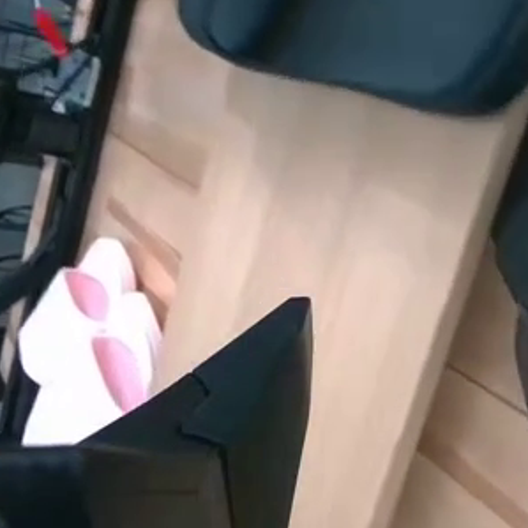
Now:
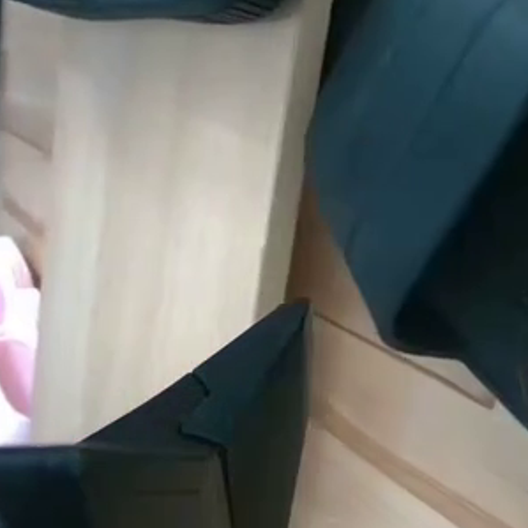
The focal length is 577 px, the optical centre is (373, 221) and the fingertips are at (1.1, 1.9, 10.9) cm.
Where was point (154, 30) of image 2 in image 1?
[335, 97]
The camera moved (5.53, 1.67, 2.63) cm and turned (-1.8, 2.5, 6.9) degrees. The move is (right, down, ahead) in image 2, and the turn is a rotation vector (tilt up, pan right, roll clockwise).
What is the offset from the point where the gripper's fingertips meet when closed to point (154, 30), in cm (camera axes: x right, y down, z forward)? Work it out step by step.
Same point in image 1: (335, 97)
Lens distortion: small
Without the rotation = (335, 97) rotated by (1.8, -2.5, -6.9) degrees = (293, 84)
Shift in x = 293 − 154 = 139 px
Pixels from centre = 293 − 373 = -80 px
Depth = (focal length × move right − pixels from centre × move ahead) ÷ shift = (577 × 5.53 − (-80) × 2.63) ÷ 139 = (3190.81 − (-210.4)) ÷ 139 = 3401.21 ÷ 139 = 24.5 cm
Right of the camera = (x − centre x) × depth ÷ focal length = (154 − 373) × 24.5 ÷ 577 = -9.3 cm
Down from the camera = (y − centre y) × depth ÷ focal length = (30 − 221) × 24.5 ÷ 577 = -8.1 cm
From the fingertips = (right, down, depth) − fingertips = (-9.3, -8.1, 24.5) − (1.1, 1.9, 10.9) = (-10.4, -10.0, 13.6) cm
Would the fingertips close on that exact spot? no
